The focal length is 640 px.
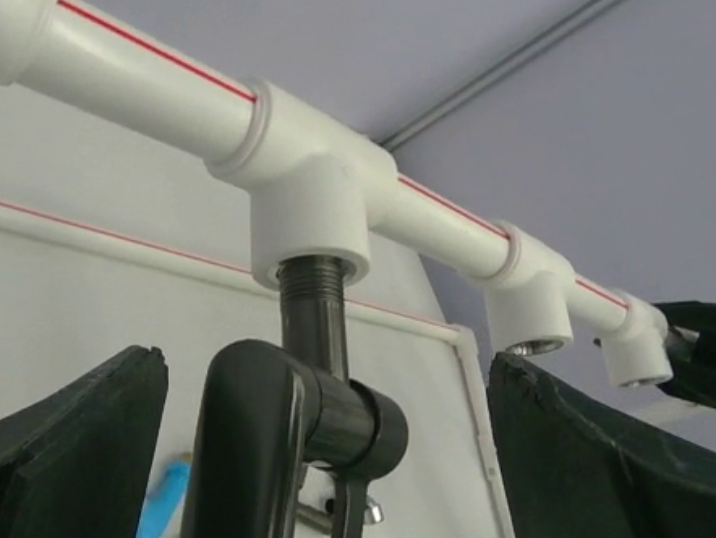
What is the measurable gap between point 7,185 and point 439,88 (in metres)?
0.69

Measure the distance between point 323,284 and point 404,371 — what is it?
0.71 meters

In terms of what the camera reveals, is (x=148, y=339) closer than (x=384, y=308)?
Yes

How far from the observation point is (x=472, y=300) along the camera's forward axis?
3.381 feet

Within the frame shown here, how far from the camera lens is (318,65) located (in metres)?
0.83

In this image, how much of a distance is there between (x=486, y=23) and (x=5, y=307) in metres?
0.71

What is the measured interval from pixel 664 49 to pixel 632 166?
16.4 centimetres

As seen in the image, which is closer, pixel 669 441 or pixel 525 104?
pixel 669 441

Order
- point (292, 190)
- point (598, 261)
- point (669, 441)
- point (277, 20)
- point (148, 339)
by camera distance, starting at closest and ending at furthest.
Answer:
point (669, 441) → point (292, 190) → point (148, 339) → point (277, 20) → point (598, 261)

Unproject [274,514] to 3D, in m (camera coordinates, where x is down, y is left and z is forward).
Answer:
(0.056, 0.019, 0.143)

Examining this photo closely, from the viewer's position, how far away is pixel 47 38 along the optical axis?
14.7 centimetres

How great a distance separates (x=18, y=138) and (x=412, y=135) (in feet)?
2.27

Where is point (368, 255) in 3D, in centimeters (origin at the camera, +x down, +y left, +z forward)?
(-0.4, -0.3, 19.7)

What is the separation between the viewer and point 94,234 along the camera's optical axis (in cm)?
59.6

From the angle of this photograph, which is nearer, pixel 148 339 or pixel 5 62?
pixel 5 62

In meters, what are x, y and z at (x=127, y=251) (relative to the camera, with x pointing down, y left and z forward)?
(-0.017, 0.226, 0.616)

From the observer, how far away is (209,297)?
677 millimetres

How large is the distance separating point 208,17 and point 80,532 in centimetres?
65.4

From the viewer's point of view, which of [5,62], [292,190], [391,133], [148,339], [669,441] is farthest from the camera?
[391,133]

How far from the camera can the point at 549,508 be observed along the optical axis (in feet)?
0.34

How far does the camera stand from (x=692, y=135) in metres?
0.88

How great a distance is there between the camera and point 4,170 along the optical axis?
0.56 metres

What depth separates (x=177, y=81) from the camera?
17.1cm
